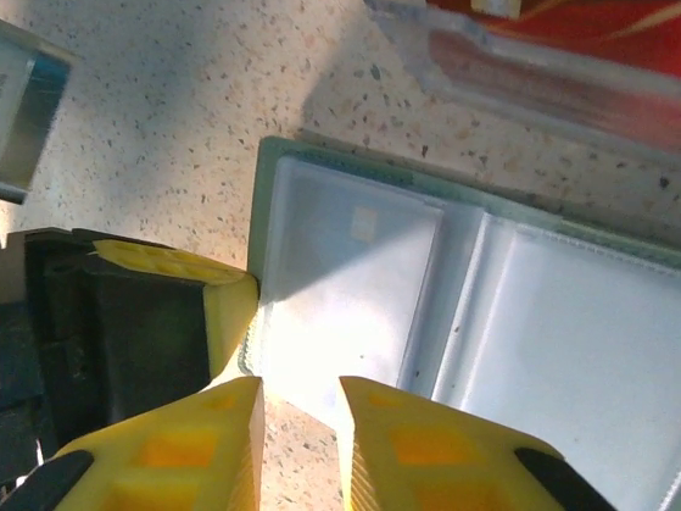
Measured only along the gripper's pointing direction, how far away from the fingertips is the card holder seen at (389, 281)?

About 5.9 centimeters.

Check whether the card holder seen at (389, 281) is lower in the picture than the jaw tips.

No.

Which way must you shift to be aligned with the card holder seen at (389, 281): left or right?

Right.

